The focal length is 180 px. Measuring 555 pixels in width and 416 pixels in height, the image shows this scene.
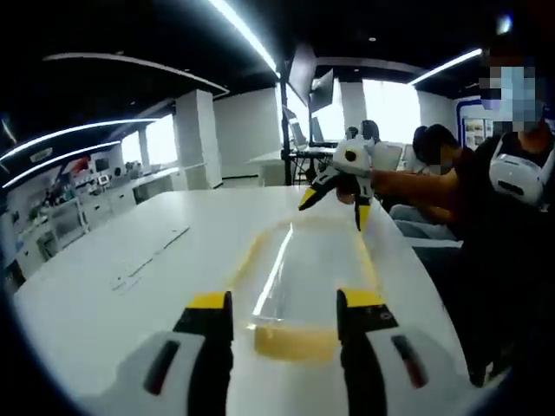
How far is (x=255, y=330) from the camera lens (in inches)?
7.68

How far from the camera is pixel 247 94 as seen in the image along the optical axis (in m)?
4.58

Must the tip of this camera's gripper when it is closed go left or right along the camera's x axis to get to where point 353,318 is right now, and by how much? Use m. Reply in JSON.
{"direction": "right", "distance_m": 0.034}

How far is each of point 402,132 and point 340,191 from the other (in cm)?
527.9

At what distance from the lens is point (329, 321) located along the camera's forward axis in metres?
0.20

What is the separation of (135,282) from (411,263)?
55.4cm

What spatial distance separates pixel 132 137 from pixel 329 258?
22.923 ft

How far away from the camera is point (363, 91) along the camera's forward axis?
3942mm

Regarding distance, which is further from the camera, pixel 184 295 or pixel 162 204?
pixel 162 204

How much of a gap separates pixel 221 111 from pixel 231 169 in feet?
6.21

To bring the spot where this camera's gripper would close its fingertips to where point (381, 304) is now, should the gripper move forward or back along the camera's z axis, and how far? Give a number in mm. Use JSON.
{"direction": "back", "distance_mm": 53}

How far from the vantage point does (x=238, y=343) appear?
6.94 inches

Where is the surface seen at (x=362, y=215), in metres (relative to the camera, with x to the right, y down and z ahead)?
(0.158, 0.015, 0.335)

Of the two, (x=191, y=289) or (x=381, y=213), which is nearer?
(x=191, y=289)

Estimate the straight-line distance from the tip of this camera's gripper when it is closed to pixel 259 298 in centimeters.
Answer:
15.8

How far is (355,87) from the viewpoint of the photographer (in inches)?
156.10

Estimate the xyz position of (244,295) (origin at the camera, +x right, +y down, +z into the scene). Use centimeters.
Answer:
(-5.9, 13.8, 25.9)

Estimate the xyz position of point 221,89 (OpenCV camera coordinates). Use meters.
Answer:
(-1.612, -3.165, 3.993)

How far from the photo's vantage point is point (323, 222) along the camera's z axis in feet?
1.57

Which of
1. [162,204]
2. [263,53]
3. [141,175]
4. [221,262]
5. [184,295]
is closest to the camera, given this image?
[184,295]

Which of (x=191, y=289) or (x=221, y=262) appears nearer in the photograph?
(x=191, y=289)

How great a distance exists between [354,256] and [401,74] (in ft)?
18.37

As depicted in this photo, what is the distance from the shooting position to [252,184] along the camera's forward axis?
14.347 ft

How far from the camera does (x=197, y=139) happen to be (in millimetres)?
3899

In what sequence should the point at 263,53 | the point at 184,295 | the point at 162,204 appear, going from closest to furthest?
the point at 184,295 < the point at 162,204 < the point at 263,53

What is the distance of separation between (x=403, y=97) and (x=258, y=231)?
5.73 meters

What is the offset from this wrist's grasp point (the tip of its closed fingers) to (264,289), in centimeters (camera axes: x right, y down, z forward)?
(-2.6, 8.0, 14.8)
